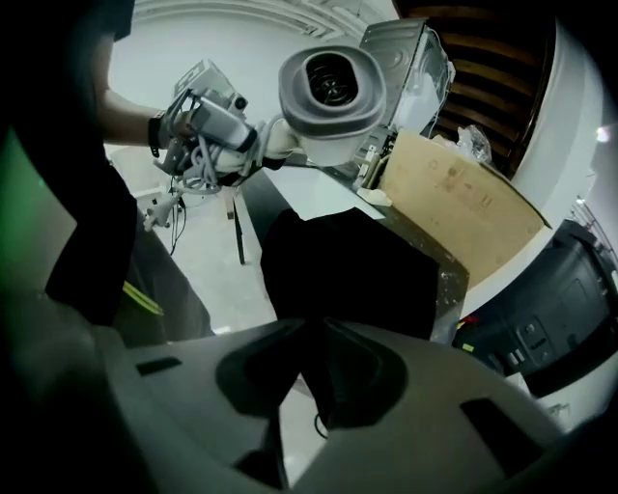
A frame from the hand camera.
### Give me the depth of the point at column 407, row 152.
Roughly 39.7 centimeters from the viewpoint.

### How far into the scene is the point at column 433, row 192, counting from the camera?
It's about 36.2 centimeters away.

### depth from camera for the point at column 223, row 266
The camera is 108.8 centimeters from the point at column 223, row 266.

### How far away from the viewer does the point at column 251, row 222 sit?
Its depth is about 23.3 centimeters.

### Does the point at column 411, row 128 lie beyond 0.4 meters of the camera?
Yes

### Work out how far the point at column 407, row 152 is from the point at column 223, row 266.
I'd say 136.2 centimeters.

